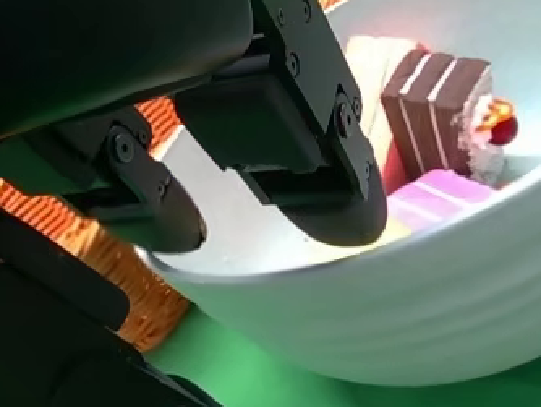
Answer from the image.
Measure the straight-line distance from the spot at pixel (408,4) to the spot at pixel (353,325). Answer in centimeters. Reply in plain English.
distance from the spot at pixel (408,4) to the spot at pixel (353,325) is roughly 18.2 cm
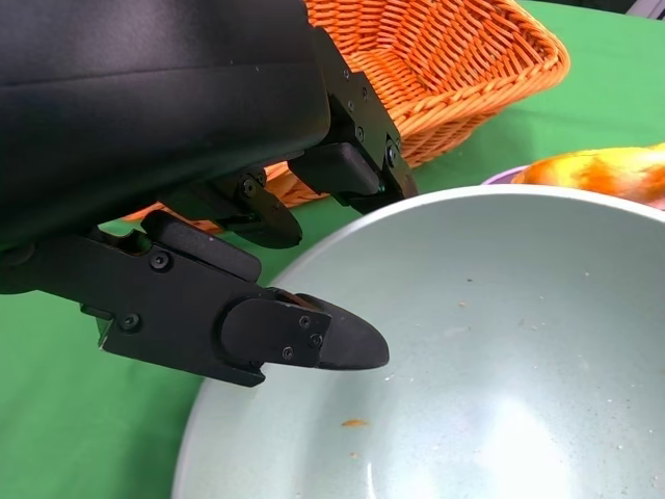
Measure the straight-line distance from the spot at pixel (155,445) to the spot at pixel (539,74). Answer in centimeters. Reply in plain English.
distance from the spot at pixel (155,445) to the spot at pixel (539,74) is roughly 31.9 cm
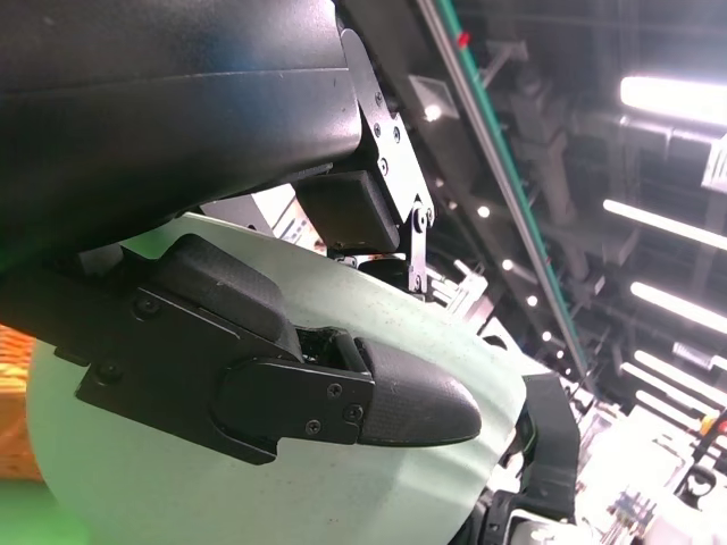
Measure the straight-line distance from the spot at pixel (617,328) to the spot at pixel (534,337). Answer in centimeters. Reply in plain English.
distance from the spot at pixel (617,328) to the spot at pixel (534,337) is roughly 101.1 cm
